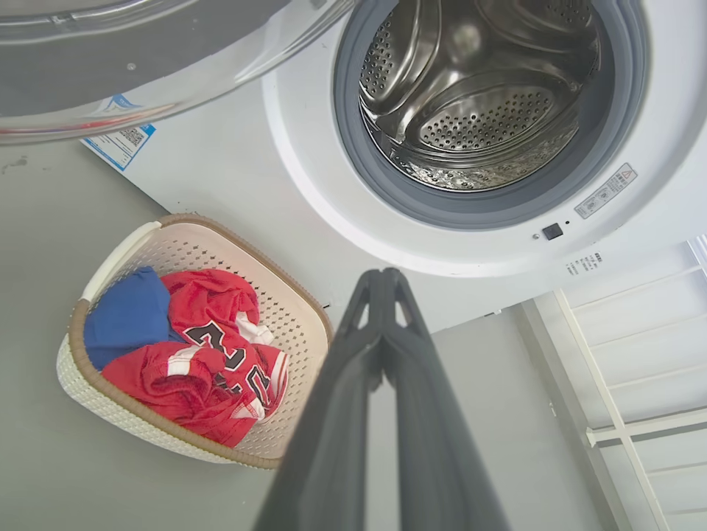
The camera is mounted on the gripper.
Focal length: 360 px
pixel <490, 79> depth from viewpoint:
27.1 inches
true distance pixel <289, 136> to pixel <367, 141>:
4.0 inches
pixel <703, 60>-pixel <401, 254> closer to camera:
Pixel <703, 60>
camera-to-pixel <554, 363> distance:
71.5 inches
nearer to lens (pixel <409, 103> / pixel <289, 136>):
Pixel <289, 136>
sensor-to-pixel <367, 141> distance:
18.5 inches
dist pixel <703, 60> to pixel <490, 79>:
16.8 inches
